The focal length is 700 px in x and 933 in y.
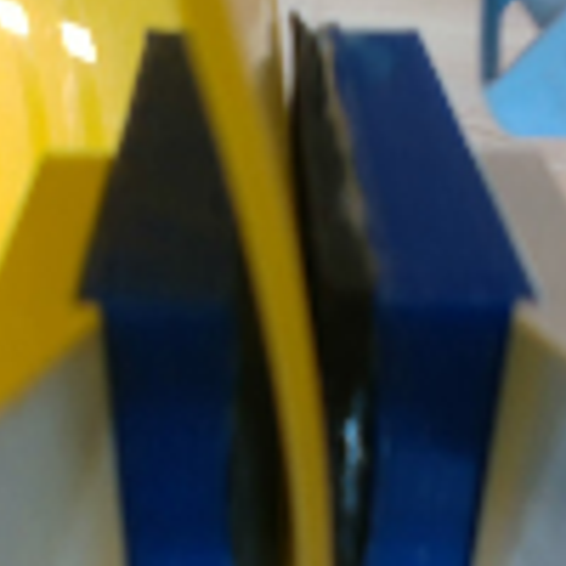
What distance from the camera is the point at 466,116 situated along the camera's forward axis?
14.87 inches

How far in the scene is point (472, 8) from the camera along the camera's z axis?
0.365 metres

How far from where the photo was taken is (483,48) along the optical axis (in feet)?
1.192

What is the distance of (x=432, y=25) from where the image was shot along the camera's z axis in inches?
14.43

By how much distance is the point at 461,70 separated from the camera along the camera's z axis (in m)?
0.377

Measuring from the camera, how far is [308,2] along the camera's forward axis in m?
0.351

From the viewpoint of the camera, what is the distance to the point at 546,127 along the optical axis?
12.84 inches

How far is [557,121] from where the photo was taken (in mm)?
319

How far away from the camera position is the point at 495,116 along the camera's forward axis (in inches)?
13.79

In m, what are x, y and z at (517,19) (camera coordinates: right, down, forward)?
(0.125, -0.105, 0.383)
